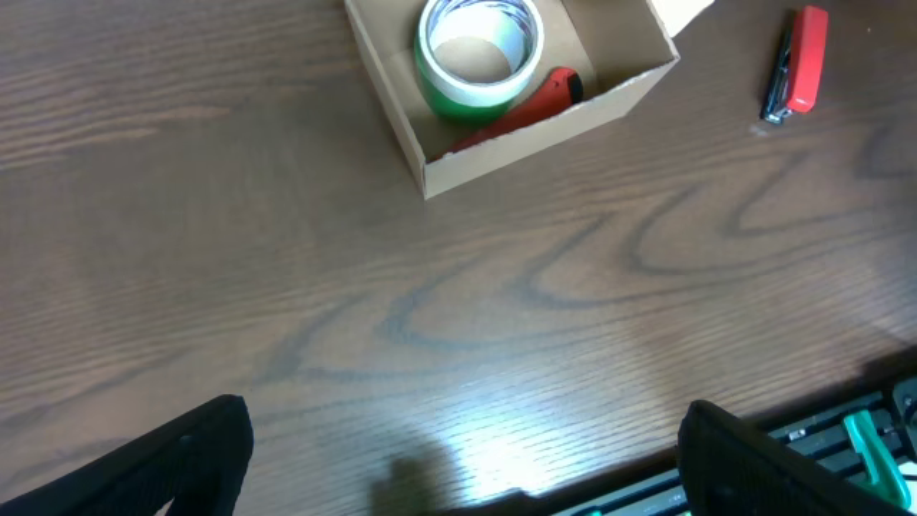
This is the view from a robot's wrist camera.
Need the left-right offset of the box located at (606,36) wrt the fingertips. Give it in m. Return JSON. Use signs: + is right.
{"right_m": 0.118}
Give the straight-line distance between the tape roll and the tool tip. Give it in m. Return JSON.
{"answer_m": 0.351}
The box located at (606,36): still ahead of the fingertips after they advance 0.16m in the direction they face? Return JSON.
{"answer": true}
